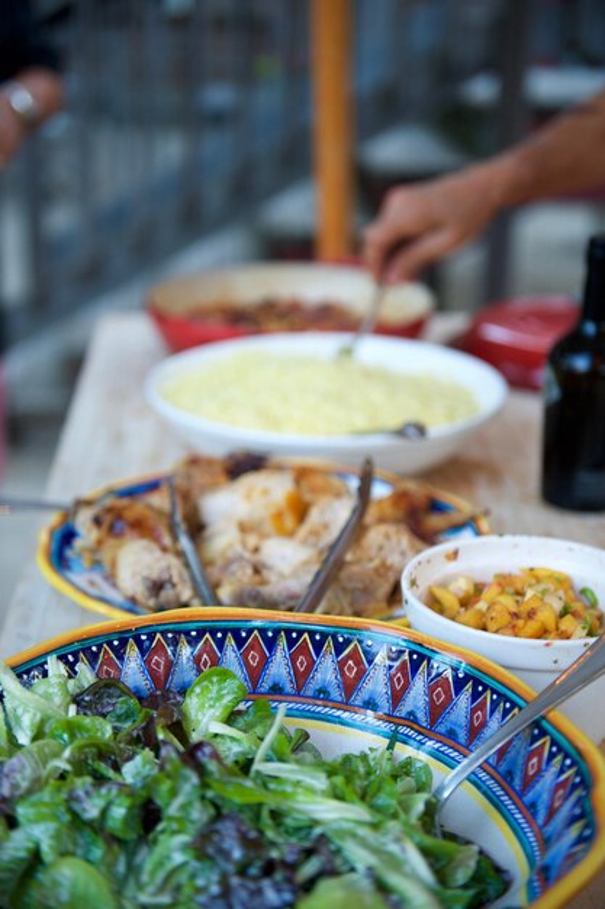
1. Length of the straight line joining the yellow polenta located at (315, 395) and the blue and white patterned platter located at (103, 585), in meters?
about 0.39 m
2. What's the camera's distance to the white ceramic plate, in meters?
about 1.51 m
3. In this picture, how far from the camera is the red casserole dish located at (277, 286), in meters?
about 2.16 m
